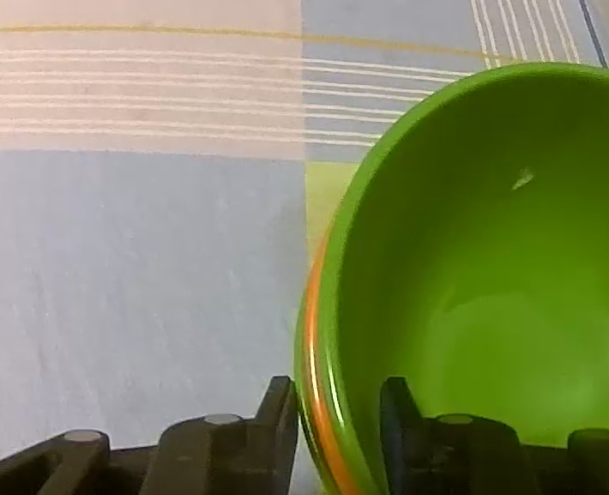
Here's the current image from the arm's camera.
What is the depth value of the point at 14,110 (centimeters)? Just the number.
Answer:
28.0
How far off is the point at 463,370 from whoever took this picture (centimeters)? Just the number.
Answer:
18.5
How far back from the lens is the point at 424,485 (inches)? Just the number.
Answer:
3.9
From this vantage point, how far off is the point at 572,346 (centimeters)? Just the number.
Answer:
19.3
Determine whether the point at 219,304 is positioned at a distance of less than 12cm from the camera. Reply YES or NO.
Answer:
NO
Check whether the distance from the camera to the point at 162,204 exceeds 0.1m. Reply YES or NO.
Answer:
YES
